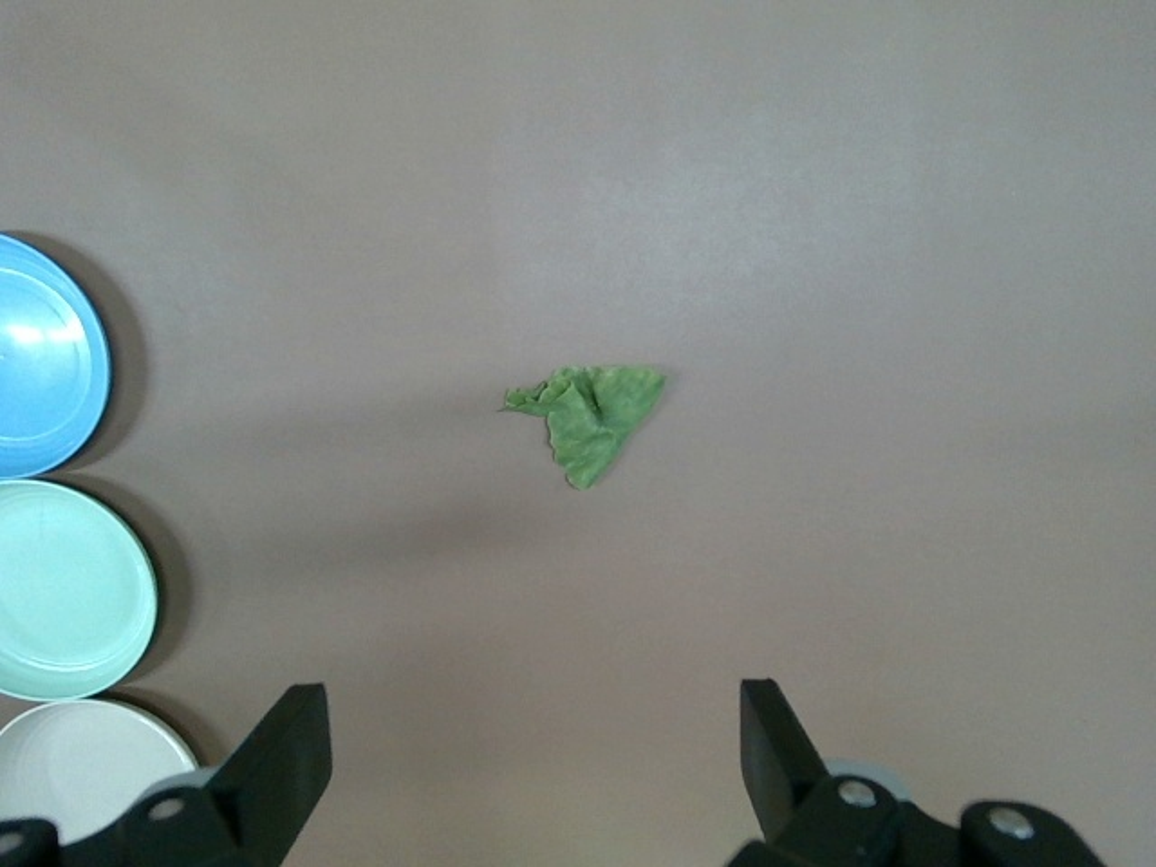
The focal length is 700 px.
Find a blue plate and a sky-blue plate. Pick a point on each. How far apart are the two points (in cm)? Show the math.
Blue plate: pixel (55, 347), depth ≈ 56.4 cm
Sky-blue plate: pixel (78, 586), depth ≈ 60.0 cm
Offset across the image ≈ 20.2 cm
Depth offset = 60.0 - 56.4 = 3.6 cm
Distance = √(offset across the image² + depth offset²) = √(20.2² + 3.6²) = 20.5 cm
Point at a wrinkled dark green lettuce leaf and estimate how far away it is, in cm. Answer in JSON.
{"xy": [591, 407], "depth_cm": 56.9}
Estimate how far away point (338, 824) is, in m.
0.647
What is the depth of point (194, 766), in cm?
61.5
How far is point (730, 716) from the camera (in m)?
0.628
